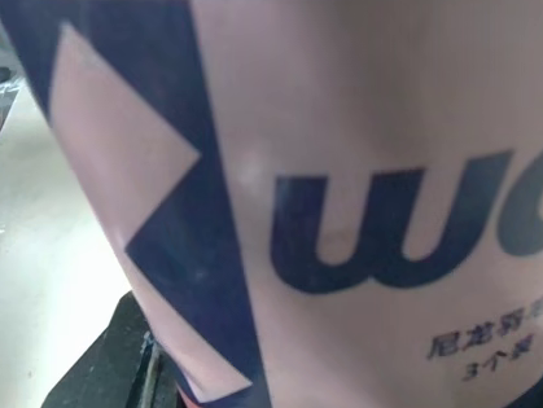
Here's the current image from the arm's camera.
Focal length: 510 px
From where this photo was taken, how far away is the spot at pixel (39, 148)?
It's about 29.3 centimetres away.

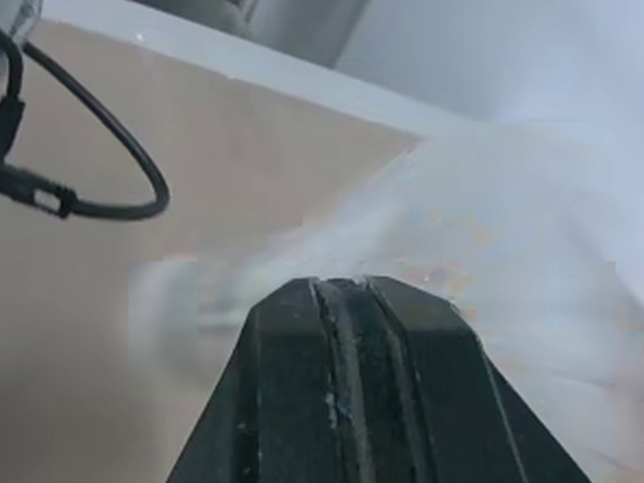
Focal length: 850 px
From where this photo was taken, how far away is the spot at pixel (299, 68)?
It's about 85.9 centimetres away.

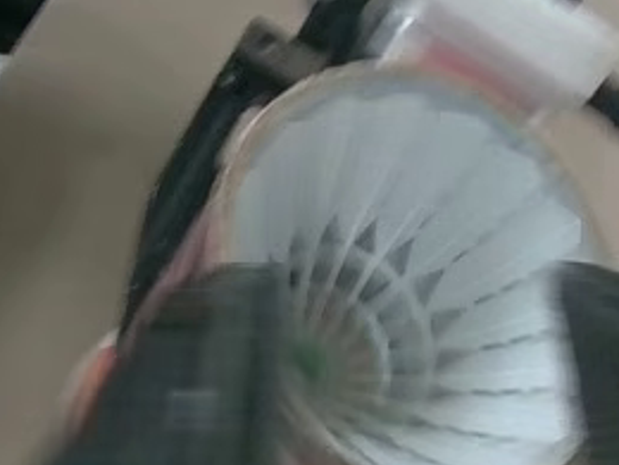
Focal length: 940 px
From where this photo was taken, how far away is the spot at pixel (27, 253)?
It's about 28.3 centimetres away.

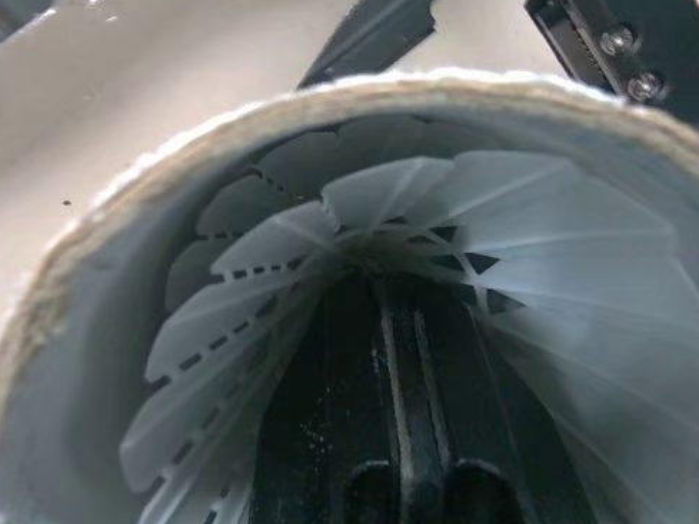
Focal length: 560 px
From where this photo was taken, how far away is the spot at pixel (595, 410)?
It's about 7.5 centimetres away.

